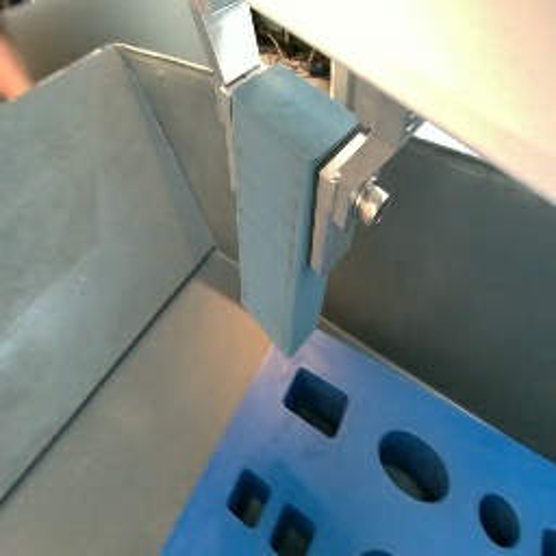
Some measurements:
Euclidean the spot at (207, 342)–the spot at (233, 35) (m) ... 0.26
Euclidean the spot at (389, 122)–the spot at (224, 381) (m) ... 0.26
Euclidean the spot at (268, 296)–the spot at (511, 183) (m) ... 0.18
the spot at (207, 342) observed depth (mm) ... 345
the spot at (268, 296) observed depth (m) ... 0.17
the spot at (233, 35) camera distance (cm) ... 12
